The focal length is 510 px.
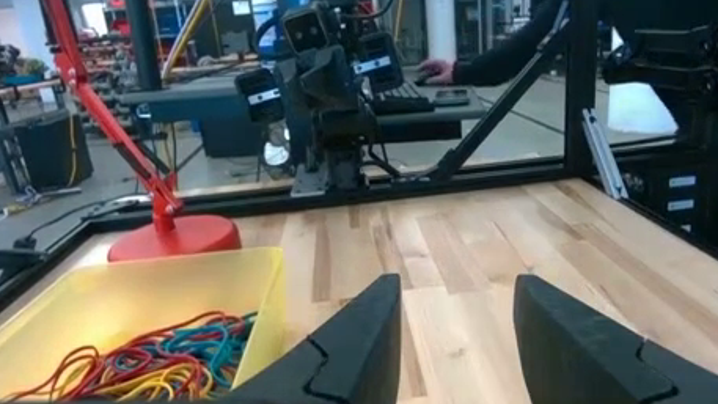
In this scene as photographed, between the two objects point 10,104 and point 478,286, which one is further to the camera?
point 10,104

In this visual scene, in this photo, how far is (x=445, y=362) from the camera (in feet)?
1.04

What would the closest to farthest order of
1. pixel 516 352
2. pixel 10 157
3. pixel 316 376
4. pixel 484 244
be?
pixel 316 376, pixel 516 352, pixel 484 244, pixel 10 157

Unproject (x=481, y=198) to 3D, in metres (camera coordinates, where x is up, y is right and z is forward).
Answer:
(0.003, 0.131, 0.532)

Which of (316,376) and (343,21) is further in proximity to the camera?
(343,21)

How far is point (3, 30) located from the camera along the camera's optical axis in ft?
11.39

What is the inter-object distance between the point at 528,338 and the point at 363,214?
435 mm

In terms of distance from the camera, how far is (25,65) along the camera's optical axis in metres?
3.53

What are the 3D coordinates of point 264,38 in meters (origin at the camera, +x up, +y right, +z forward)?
(0.184, -0.104, 0.587)

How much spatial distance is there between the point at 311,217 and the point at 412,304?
0.19 m

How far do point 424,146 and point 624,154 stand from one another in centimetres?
26.1

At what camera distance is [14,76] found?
3.54 metres

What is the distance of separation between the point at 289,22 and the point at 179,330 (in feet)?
1.00

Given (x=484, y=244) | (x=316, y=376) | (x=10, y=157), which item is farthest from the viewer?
(x=10, y=157)

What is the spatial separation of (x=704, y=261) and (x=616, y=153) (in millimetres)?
281

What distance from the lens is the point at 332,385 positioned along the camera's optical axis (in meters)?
0.06

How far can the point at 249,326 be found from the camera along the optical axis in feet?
1.23

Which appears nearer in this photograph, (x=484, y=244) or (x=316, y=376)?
(x=316, y=376)

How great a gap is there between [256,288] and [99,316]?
11.9 cm

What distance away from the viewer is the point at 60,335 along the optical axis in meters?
0.38

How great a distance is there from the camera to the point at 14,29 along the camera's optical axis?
11.423 ft

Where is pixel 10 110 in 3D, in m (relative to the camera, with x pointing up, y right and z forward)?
(0.592, -2.256, 3.547)

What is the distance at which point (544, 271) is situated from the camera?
0.39m
